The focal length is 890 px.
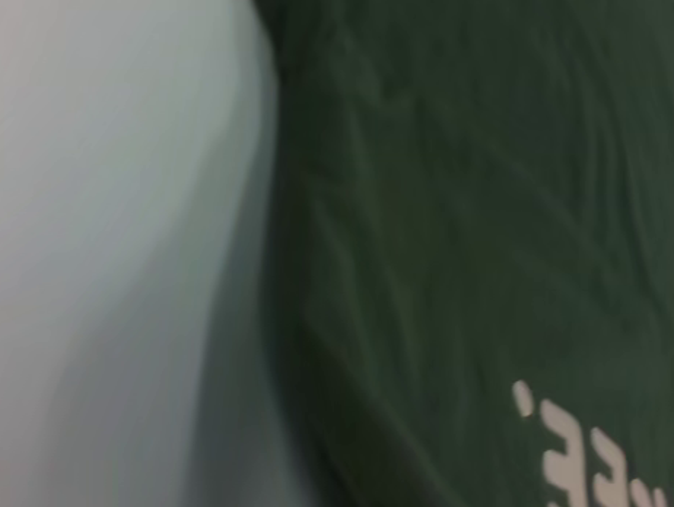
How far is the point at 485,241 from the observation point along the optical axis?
336 mm

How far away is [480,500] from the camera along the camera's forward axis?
0.283 metres

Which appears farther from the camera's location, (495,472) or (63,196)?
(495,472)

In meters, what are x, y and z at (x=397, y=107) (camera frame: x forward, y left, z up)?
(0.310, -0.021, 0.051)

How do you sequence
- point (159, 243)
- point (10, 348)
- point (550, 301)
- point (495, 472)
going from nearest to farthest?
1. point (10, 348)
2. point (159, 243)
3. point (495, 472)
4. point (550, 301)

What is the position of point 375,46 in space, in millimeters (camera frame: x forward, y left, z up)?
(313, -14, 73)

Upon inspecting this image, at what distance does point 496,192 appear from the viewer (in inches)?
14.04

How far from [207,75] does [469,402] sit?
0.136 meters

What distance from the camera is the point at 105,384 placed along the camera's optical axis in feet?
0.615

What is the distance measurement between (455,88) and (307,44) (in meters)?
0.103

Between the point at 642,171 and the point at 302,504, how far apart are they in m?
0.370

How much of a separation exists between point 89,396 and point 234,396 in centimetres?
4.1

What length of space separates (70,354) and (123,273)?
0.95 inches

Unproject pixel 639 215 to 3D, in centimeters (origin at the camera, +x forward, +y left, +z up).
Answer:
(49.1, -16.6, 2.1)

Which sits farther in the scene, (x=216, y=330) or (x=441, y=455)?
(x=441, y=455)

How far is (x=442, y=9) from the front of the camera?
36.9cm

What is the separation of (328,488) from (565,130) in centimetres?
26.8

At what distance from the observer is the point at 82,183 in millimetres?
198

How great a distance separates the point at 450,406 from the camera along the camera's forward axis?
0.284 meters

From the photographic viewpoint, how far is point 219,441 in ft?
0.681

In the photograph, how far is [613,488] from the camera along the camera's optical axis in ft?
1.202

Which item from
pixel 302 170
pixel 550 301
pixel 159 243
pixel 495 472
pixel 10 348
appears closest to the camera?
pixel 10 348

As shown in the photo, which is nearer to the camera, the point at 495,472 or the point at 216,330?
the point at 216,330
